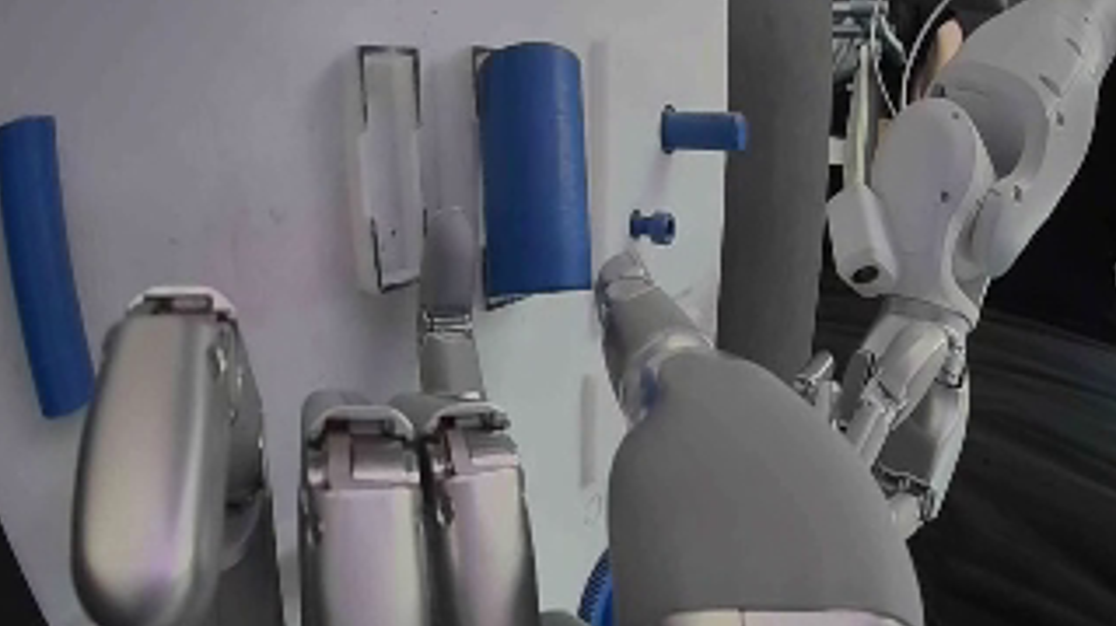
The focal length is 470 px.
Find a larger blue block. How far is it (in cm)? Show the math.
Position in the image: (537, 169)
Endpoints: (483, 175), (584, 171)
Span in pixels = √((584 - 483)² + (175 - 171)²) = 101 px
Actual span ≈ 2.9 cm
Distance = focal length · actual span / span in pixels = 470 · 2.9 / 101 = 13.5 cm
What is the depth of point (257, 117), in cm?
10.7
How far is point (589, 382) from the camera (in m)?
0.227
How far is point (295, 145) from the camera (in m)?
0.117
